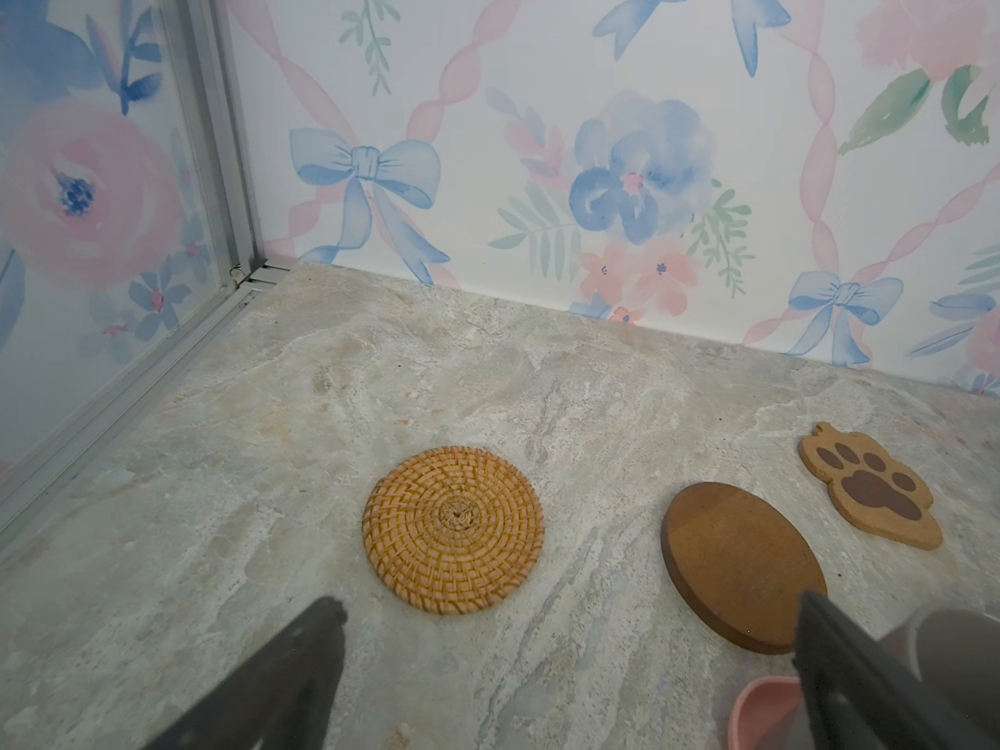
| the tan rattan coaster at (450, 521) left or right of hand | Left. |
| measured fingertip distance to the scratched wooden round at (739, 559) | 23.5 cm. |
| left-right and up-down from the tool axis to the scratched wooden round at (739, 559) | Right by 11.9 cm, then down by 14.6 cm. |
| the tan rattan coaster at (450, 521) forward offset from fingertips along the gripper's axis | 14.0 cm. |
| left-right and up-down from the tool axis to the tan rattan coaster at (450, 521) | Left by 6.5 cm, then down by 11.1 cm. |
